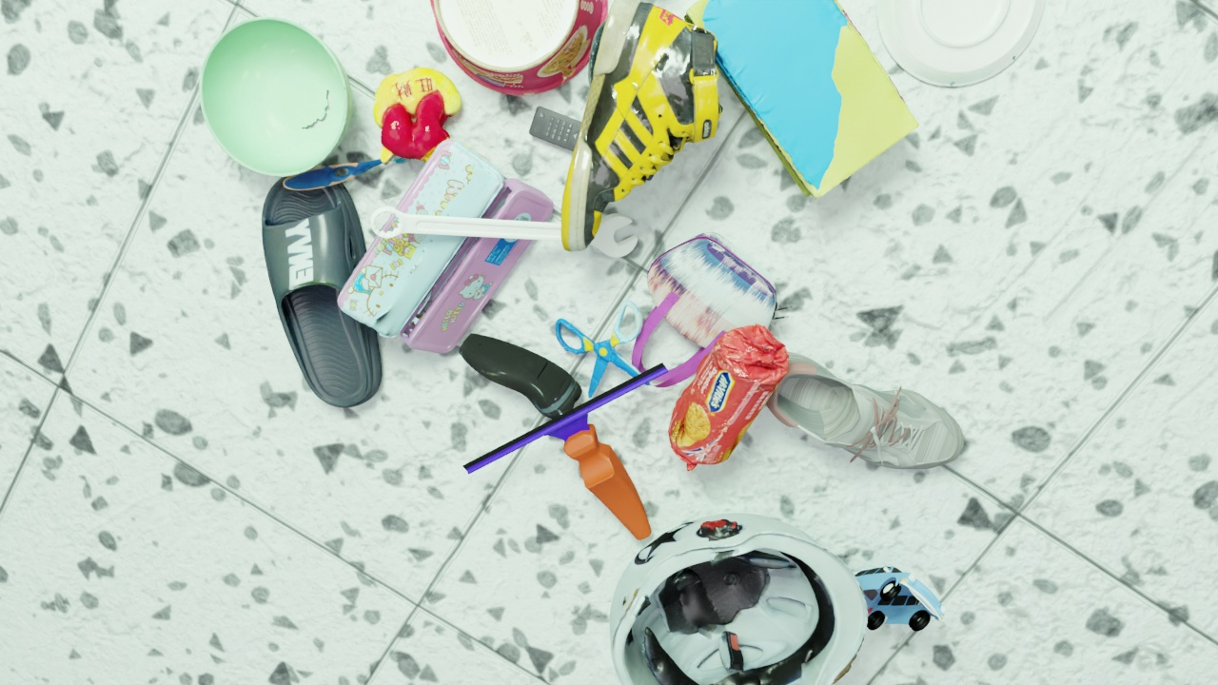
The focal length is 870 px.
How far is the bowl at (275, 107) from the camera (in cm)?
88.4
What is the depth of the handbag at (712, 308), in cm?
91.9
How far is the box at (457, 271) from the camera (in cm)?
89.4
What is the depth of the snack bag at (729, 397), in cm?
90.0
